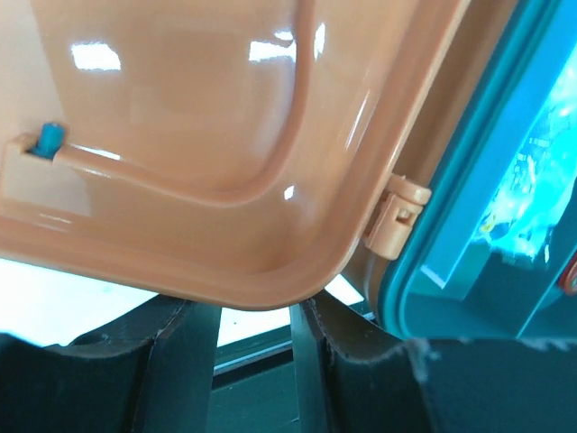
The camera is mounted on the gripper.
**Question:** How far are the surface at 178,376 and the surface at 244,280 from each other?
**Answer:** About 35 millimetres apart.

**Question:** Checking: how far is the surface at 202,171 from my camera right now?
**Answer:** The surface at 202,171 sits about 108 millimetres away.

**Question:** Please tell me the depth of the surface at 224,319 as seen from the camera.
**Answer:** 246 millimetres, roughly.

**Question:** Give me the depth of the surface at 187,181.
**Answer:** I'd say 107 millimetres.

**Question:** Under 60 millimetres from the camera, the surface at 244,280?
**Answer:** no

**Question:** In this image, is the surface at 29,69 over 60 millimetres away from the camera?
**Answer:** yes

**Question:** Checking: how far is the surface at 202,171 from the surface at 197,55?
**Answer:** They're about 31 millimetres apart.

